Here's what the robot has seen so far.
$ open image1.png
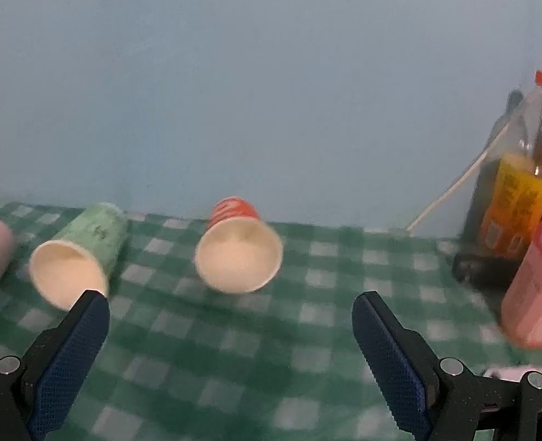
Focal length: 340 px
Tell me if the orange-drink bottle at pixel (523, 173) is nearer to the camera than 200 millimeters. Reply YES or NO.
NO
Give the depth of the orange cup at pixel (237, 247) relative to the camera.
Looks like 373 millimeters.
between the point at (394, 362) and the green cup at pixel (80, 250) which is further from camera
the green cup at pixel (80, 250)
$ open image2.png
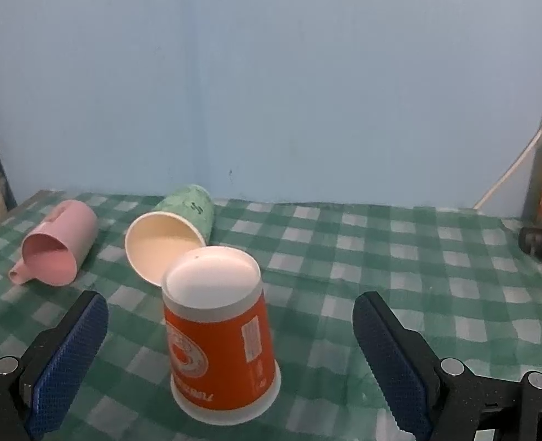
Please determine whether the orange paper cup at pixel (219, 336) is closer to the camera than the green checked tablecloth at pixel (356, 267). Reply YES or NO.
YES
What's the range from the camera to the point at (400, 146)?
I'd say 437 millimeters.
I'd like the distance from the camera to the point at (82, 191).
About 570 millimeters from the camera.
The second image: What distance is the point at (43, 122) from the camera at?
That's 514 millimeters.
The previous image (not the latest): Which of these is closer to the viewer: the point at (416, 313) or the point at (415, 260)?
The point at (416, 313) is nearer.
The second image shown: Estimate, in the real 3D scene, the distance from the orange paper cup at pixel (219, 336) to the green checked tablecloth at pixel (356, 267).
About 229 millimeters, straight-line.
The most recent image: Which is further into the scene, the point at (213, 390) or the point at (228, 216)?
The more distant is the point at (228, 216).
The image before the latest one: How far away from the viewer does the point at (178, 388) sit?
I'd estimate 251 millimeters.
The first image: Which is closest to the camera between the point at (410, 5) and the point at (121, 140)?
Looks like the point at (410, 5).
